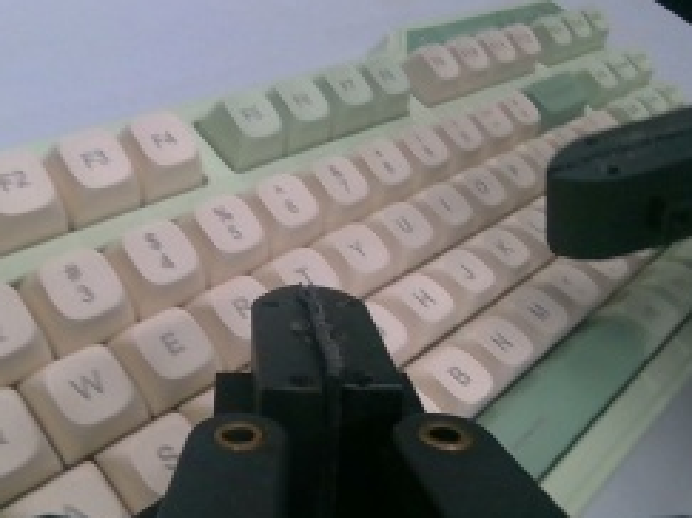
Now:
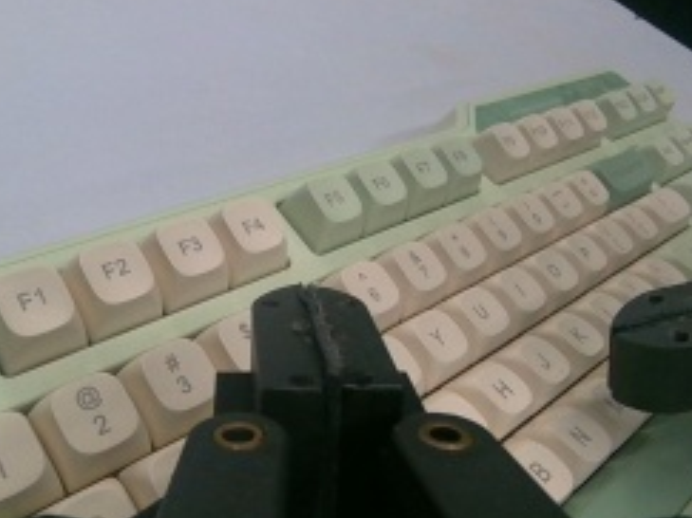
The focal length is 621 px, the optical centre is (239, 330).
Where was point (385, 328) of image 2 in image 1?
[306, 242]
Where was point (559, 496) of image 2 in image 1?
[477, 399]
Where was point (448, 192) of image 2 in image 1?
[375, 111]
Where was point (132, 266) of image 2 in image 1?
[31, 178]
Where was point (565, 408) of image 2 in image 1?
[489, 317]
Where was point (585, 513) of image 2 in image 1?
[503, 416]
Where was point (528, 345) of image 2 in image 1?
[452, 258]
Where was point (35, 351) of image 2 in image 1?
out of view
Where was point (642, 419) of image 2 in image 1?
[566, 329]
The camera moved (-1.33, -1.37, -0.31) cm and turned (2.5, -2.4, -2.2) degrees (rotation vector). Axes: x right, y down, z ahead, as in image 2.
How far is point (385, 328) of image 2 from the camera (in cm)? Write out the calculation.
Match in image 1: (306, 242)
Lens distortion: small
Corrected for the turn = (306, 242) rotated by (-2.5, 2.4, 2.2) degrees = (335, 272)
Parallax in y = 272 − 328 = -56 px
Pixels from centre = 272 − 330 = -58 px
Depth = (focal length × move down − pixels from centre × move ahead) ÷ parallax = (621 × (-1.37) − (-58) × (-0.31)) ÷ (-56) = (-850.77 − 17.98) ÷ (-56) = -868.75 ÷ (-56) = 15.5 cm
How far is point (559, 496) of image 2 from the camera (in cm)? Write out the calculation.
Match in image 1: (477, 399)
Lens distortion: small
Corrected for the turn = (477, 399) rotated by (-2.5, 2.4, 2.2) degrees = (505, 438)
Parallax in y = 438 − 496 = -58 px
Pixels from centre = 438 − 330 = 108 px
Depth = (focal length × move down − pixels from centre × move ahead) ÷ parallax = (621 × (-1.37) − 108 × (-0.31)) ÷ (-58) = (-850.77 − (-33.48)) ÷ (-58) = -817.29 ÷ (-58) = 14.1 cm
